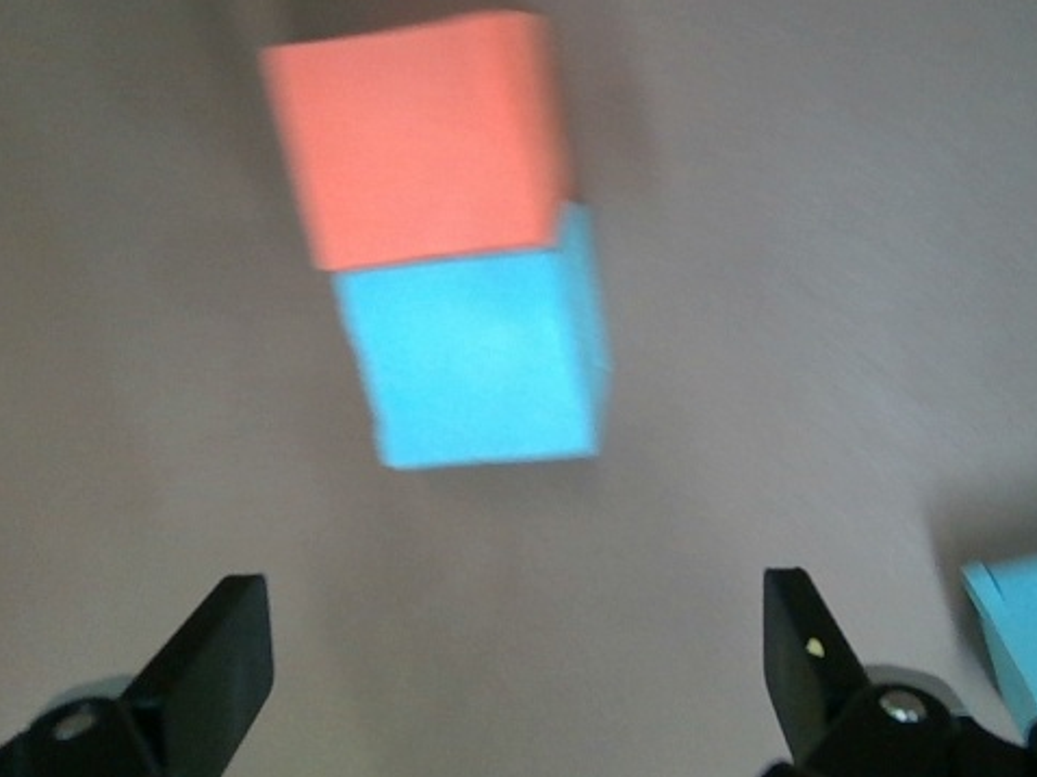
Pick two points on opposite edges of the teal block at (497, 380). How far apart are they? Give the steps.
Real span ≈ 5.8 cm
Edges: (463, 259), (520, 461)
Span in the image = √((520 - 463)² + (461 - 259)²) = 210 px
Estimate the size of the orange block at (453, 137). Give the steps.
Real span ≈ 7.9 cm
Edges: (290, 163), (558, 122)
Span in the image = √((558 - 290)² + (163 - 122)²) = 271 px
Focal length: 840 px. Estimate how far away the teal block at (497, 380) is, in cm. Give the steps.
Distance = focal length × real span / span in the image = 840 × 5.8 / 210 = 23.2 cm
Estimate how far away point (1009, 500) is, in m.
0.287
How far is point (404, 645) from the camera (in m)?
0.325
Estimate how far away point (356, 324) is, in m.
0.228
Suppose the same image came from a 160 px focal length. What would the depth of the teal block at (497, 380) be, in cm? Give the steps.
Distance = focal length × real span / span in the image = 160 × 5.8 / 210 = 4.4 cm
